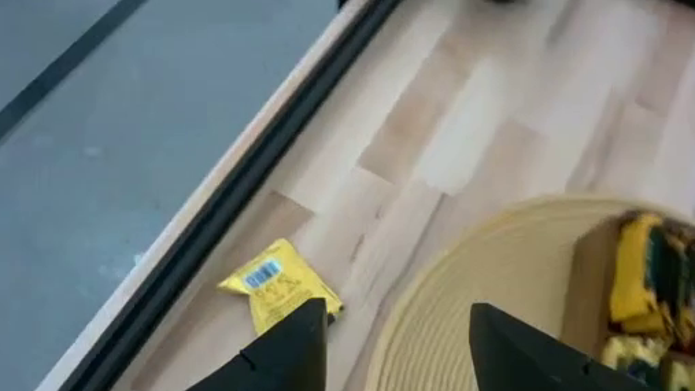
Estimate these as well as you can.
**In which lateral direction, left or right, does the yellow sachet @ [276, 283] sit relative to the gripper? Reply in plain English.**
From what I can see, left.

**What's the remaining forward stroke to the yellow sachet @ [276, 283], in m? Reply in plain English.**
Roughly 0.190 m ahead of the tips.

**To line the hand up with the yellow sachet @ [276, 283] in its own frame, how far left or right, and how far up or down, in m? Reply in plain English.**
It's 0.073 m to the left and 0.079 m down in the gripper's frame.

